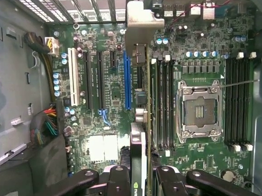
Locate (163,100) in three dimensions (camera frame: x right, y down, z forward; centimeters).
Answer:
(5.3, 0.4, 28.4)

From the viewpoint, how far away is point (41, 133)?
0.708ft

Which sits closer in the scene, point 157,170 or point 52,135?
point 157,170

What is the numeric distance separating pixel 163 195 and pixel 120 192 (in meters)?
0.020

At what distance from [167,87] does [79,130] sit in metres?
0.157

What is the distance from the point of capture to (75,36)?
0.866 feet

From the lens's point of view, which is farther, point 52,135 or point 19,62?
point 52,135

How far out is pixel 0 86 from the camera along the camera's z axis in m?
0.168

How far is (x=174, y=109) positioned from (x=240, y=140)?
12.3 centimetres

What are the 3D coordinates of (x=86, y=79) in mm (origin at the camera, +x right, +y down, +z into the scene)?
(-69, -29, 278)

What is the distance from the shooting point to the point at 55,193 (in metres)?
0.079

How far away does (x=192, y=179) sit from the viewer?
9.4 centimetres

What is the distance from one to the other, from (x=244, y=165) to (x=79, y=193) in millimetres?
316

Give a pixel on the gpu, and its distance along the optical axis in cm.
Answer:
(139, 143), 13.0 cm

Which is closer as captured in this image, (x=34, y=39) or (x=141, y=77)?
(x=34, y=39)

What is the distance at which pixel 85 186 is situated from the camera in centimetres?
8.9

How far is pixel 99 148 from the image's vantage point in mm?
285

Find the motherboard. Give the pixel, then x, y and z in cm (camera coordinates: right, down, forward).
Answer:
(99, 139), at (-5.1, 6.7, 28.4)

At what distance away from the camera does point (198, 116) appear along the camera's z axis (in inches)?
11.39
